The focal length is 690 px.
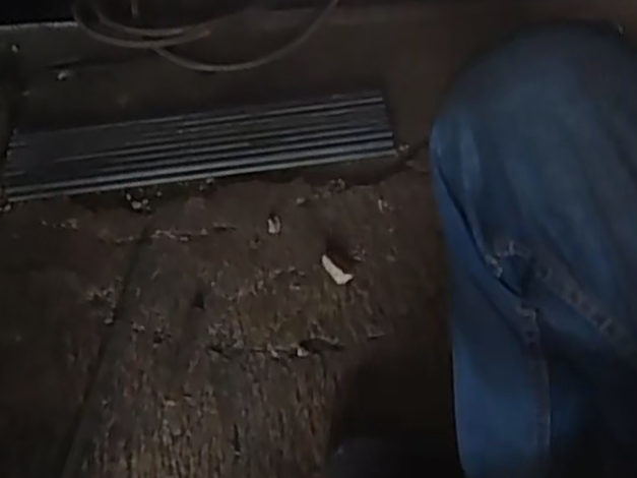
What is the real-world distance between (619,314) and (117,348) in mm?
578

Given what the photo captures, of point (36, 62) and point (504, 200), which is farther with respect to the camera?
point (36, 62)

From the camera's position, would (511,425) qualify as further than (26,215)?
No

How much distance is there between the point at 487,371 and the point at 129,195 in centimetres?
60.2

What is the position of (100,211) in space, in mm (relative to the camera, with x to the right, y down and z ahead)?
(-275, -35, 879)

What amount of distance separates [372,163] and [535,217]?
0.612 metres

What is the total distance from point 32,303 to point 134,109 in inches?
12.62

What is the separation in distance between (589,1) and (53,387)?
102.6 cm

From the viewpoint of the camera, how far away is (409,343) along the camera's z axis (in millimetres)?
756

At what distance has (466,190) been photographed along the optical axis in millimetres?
353

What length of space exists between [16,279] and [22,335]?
75mm

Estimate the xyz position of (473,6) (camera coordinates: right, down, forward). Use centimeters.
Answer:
(26.0, -38.8, 114.1)

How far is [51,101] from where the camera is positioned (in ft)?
3.257

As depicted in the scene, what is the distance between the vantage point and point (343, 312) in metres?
0.778

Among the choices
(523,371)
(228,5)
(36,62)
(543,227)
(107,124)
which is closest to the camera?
(543,227)

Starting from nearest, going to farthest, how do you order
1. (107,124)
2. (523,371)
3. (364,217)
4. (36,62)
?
(523,371) → (364,217) → (107,124) → (36,62)

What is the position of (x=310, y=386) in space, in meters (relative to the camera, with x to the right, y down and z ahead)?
(-0.008, 0.157, 0.733)

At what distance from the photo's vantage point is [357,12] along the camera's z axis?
1132 millimetres

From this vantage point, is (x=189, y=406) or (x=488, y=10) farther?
(x=488, y=10)

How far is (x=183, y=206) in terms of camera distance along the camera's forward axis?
2.900ft

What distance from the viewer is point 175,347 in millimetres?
762

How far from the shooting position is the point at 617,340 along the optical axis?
322 millimetres

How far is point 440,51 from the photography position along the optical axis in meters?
1.112
